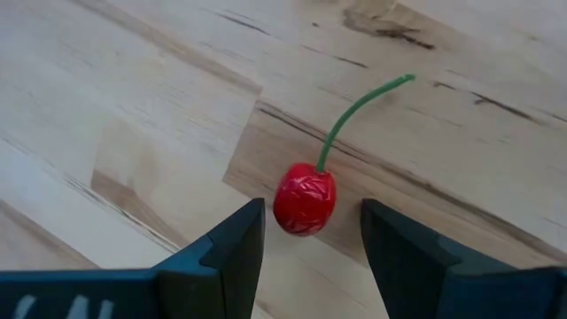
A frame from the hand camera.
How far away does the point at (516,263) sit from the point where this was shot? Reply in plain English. In this image, the depth of the point at (516,263) is roughly 100 mm.
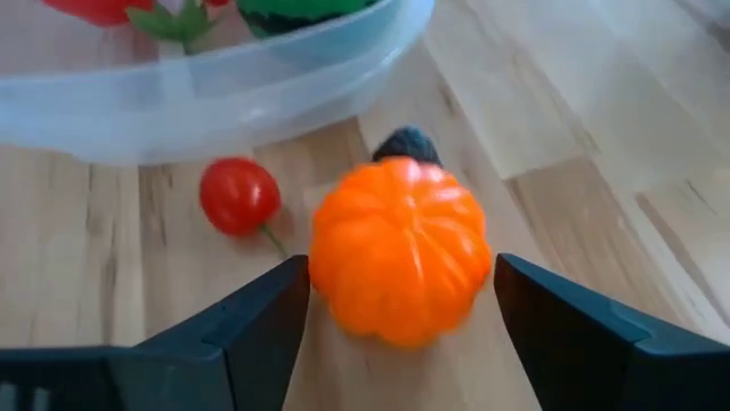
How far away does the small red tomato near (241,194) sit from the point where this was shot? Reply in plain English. In this image, the depth of the small red tomato near (241,194) is roughly 118 mm.
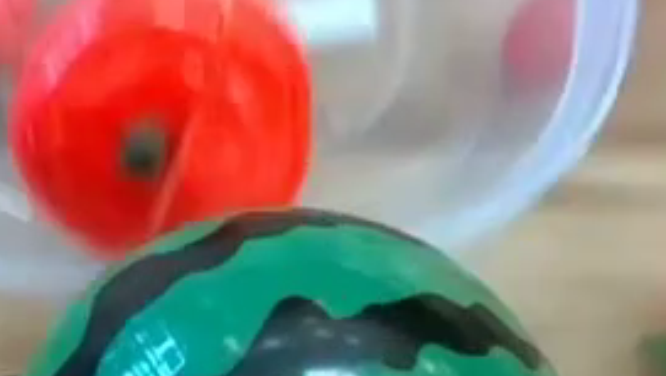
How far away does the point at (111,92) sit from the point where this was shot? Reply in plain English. In this image, the depth of the point at (111,92) is roughly 146 mm.
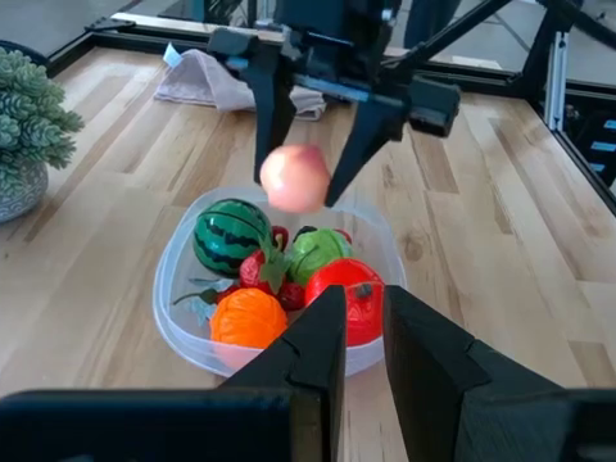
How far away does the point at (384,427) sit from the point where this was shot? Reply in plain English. In this image, the depth of the point at (384,427) is roughly 263 mm.
